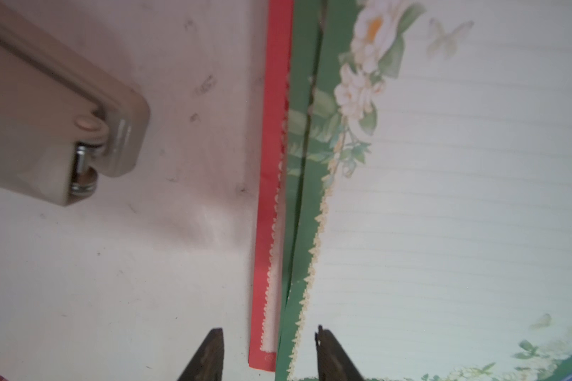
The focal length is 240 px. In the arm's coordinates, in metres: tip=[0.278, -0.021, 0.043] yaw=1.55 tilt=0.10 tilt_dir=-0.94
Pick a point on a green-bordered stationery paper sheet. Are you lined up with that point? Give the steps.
Green-bordered stationery paper sheet: pixel (450, 253)
Where the gripper would land: (273, 279)
Error right in the image ≈ 0.080 m
Error up in the image ≈ 0.022 m
Image right, in the arm's axes = (cos(yaw), sin(yaw)) = (cos(1.55), sin(1.55)) = (0.021, 1.000)
Image up, in the arm's axes = (-sin(yaw), cos(yaw)) = (-1.000, 0.021)
Move = error right × image right + error up × image up = 0.080 × (0.021, 1.000) + 0.022 × (-1.000, 0.021) = (-0.020, 0.080) m
New position = tip + move = (0.278, -0.021) + (-0.020, 0.080) = (0.258, 0.059) m
Length of the move = √((-0.020)² + 0.080²) = 0.082 m
Lined up (within 0.02 m)? 0.082 ≥ 0.02, so no
